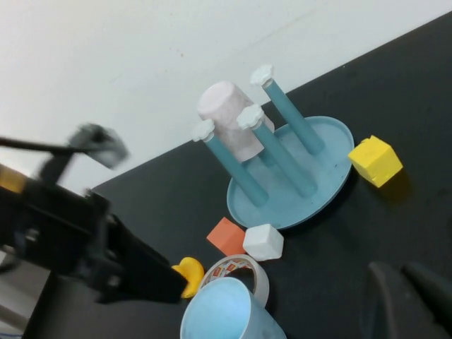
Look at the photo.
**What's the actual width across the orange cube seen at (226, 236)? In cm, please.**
4.1 cm

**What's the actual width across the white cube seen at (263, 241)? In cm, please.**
3.8 cm

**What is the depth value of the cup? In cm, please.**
33.5 cm

